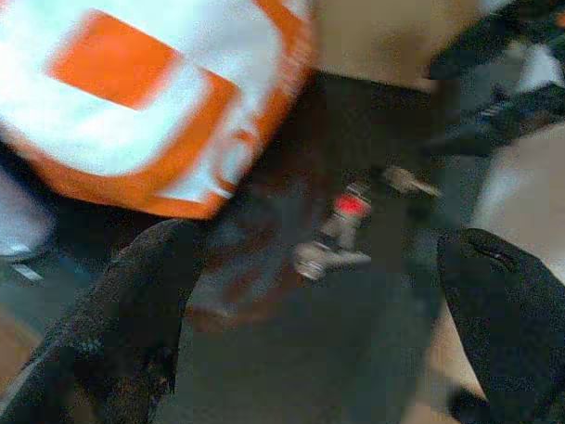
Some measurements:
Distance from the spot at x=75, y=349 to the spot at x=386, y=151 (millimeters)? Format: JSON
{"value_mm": 331}

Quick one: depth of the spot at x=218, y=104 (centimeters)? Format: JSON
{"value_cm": 28.6}

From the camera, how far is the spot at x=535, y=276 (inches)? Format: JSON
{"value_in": 2.9}

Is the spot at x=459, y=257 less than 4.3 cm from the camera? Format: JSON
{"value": false}

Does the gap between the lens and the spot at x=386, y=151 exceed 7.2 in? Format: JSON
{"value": true}

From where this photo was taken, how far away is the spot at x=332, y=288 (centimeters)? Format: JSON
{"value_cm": 28.2}

